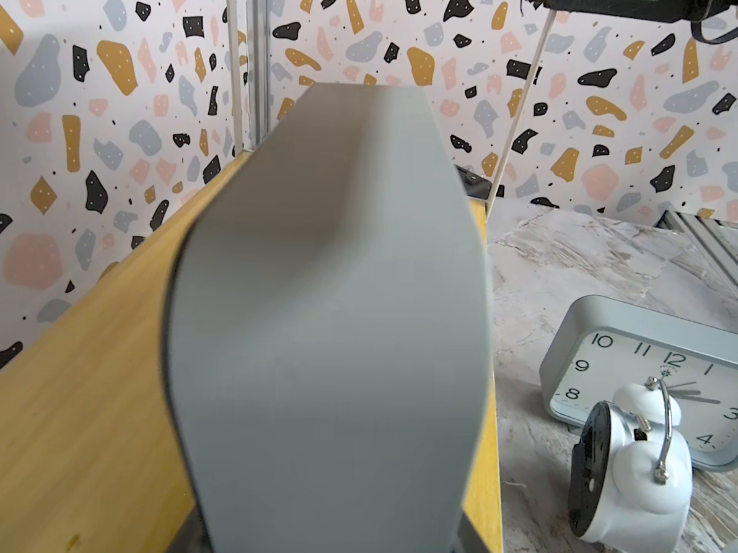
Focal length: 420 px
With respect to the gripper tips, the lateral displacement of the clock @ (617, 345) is 0.221 meters right.
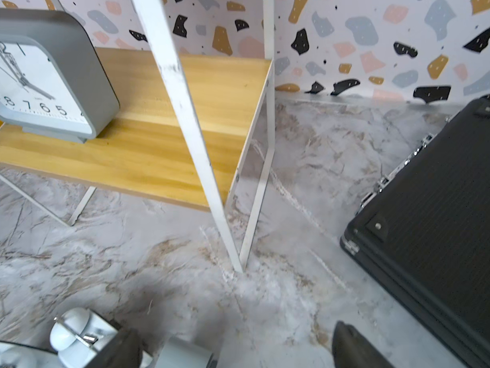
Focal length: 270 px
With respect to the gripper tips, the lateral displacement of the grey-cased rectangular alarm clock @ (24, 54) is 0.180 meters left.
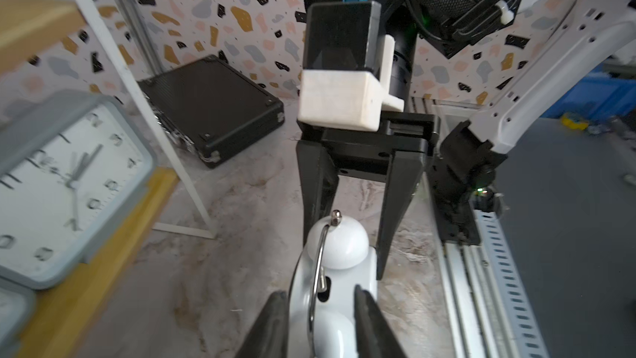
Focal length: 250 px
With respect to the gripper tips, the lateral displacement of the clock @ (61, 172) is 0.216 meters left.
